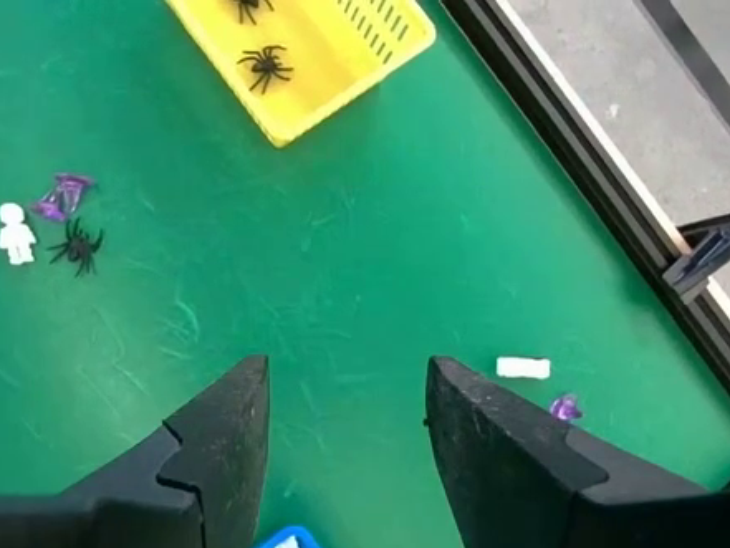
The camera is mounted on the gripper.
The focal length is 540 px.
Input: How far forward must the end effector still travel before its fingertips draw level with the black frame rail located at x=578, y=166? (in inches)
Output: approximately 10.4 inches
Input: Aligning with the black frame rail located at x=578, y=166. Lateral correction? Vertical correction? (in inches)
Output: 6.5 inches right, 0.4 inches up
